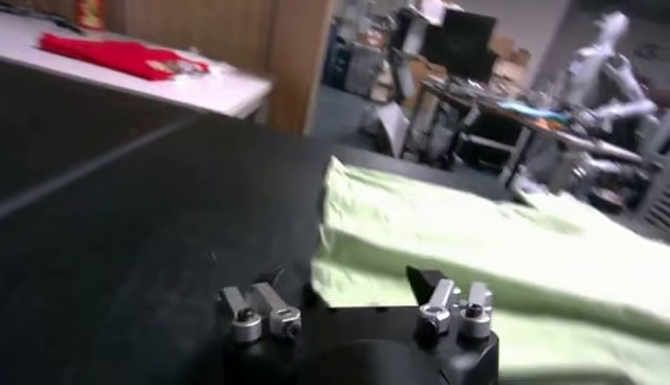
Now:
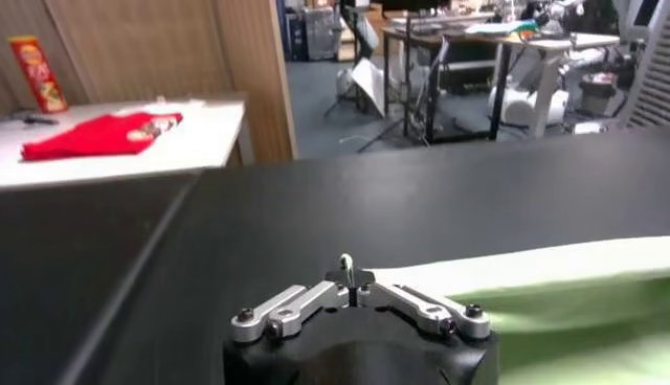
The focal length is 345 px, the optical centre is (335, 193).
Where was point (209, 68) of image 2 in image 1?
[251, 46]
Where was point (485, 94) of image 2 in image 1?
[496, 174]
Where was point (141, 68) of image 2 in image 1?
[187, 22]
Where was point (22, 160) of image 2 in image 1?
[35, 46]
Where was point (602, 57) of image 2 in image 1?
[619, 170]
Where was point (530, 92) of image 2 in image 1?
[540, 184]
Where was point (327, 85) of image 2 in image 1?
[351, 116]
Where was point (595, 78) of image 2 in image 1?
[604, 194]
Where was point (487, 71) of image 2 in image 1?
[503, 156]
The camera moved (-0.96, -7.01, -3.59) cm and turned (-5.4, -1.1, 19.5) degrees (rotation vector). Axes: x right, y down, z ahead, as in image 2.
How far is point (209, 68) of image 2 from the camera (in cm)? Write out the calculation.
In image 1: (251, 46)
Lens distortion: small
With the camera's turn undone = (251, 46) rotated by (5.4, 1.1, -19.5) degrees = (203, 45)
Shift in y = 45 − 68 = -23 px
Pixels from centre = 45 − 193 = -148 px
Depth = (focal length × move down − pixels from centre × move ahead) / shift = (345 × (-7.01) − (-148) × (-3.59)) / (-23) = (-2418.45 − 531.32) / (-23) = -2949.77 / (-23) = 128.3 cm
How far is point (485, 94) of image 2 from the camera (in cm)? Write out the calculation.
In image 1: (496, 174)
Lens distortion: small
With the camera's turn undone = (496, 174) rotated by (5.4, 1.1, -19.5) degrees = (485, 86)
Shift in y = 86 − 94 = -8 px, too small to triangulate
Depth ≈ 363.4 cm
